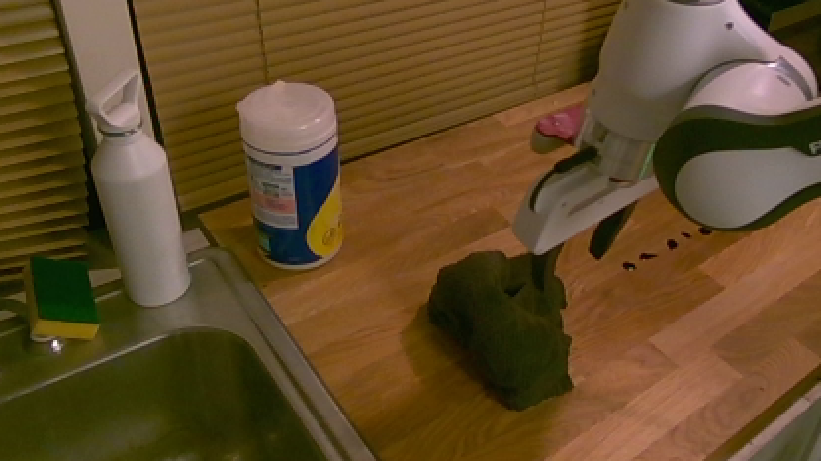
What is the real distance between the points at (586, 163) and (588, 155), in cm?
0.7
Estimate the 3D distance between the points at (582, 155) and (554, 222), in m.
0.06
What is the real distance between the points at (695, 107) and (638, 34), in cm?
7.3
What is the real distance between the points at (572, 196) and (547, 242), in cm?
5.4
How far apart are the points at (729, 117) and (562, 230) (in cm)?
21.7
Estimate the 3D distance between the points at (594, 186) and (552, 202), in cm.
4.8
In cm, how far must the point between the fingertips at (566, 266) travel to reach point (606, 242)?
4.9
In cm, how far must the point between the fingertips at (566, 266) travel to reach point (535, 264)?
6.2
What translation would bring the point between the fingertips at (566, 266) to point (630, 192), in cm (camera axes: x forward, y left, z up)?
-7.0, -5.6, 8.2
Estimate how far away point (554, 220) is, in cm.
68.5
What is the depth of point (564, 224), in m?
0.71
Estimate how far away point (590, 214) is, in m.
0.73
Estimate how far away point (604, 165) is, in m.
0.68
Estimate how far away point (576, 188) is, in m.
0.68
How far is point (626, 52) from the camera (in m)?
0.62
